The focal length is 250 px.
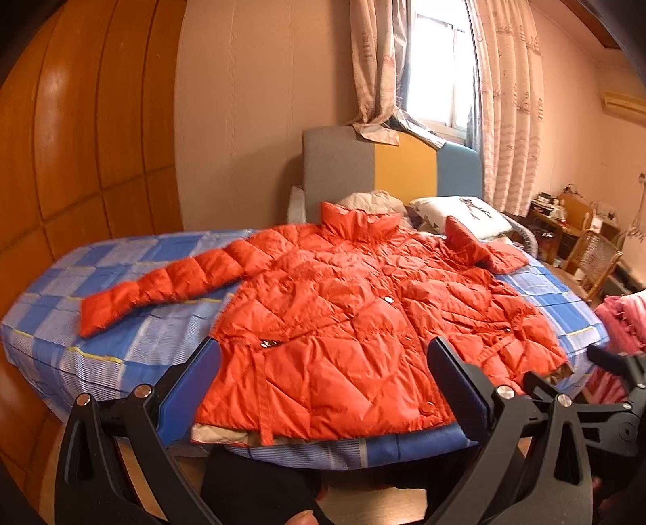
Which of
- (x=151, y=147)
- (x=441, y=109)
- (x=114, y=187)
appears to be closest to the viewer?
(x=114, y=187)

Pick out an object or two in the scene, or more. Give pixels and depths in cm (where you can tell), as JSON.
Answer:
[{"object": "blue checked sheet", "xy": [120, 343], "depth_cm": 28.8}, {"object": "orange quilted jacket", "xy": [355, 318], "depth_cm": 33.4}, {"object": "wooden wall panel", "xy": [81, 141]}, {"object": "wicker chair", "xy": [594, 258]}, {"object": "pillow", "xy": [460, 210], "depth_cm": 101.4}]

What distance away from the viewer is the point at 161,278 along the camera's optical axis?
0.416m

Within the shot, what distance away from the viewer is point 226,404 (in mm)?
208

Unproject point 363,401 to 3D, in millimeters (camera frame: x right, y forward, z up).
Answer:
(41, 222, -128)

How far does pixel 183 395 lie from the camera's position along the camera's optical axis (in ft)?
0.238

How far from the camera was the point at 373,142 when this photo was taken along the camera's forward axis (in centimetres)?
119.8

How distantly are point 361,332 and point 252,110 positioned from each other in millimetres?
1571

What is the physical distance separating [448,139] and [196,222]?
6.346 feet

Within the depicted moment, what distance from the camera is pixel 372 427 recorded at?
20.0cm

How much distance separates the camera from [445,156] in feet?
4.067

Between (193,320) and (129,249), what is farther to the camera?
(129,249)

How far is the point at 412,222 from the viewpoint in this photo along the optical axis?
115.8 centimetres

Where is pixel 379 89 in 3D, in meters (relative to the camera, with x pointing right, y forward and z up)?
(0.312, 1.081, 0.993)

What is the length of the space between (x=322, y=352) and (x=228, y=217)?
5.298 ft

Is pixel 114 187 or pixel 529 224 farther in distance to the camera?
pixel 529 224

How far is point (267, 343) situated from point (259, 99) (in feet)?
5.169

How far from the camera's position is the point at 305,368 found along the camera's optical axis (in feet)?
0.823
